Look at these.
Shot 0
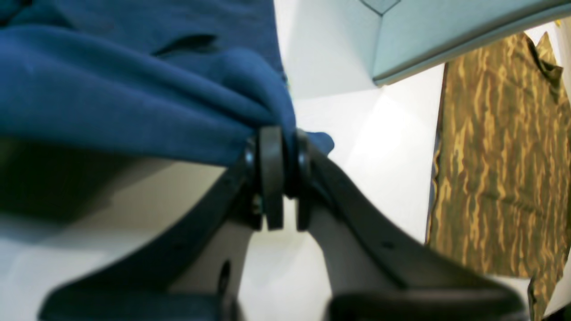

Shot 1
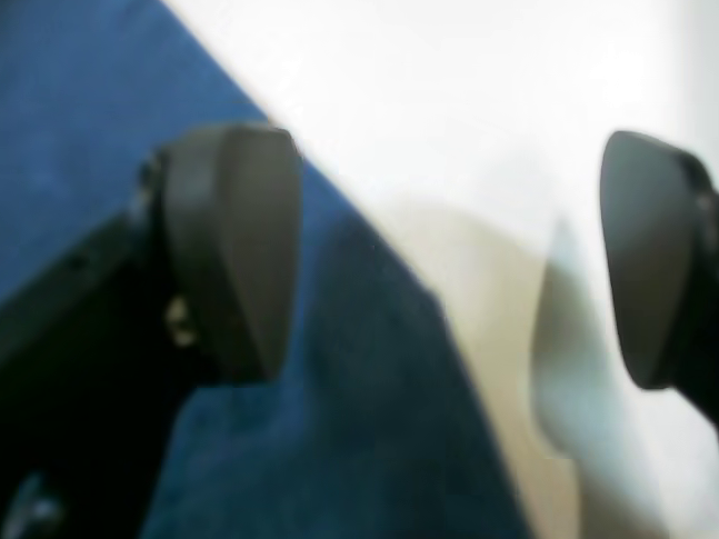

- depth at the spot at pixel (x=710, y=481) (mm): 113
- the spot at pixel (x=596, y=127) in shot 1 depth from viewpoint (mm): 129
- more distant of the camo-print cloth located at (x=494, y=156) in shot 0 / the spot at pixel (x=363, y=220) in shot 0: camo-print cloth located at (x=494, y=156) in shot 0
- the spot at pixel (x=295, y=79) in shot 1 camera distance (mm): 146
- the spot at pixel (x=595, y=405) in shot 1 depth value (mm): 121
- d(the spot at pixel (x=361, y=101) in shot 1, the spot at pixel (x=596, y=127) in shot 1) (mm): 54
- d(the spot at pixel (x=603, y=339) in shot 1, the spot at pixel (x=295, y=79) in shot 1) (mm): 92
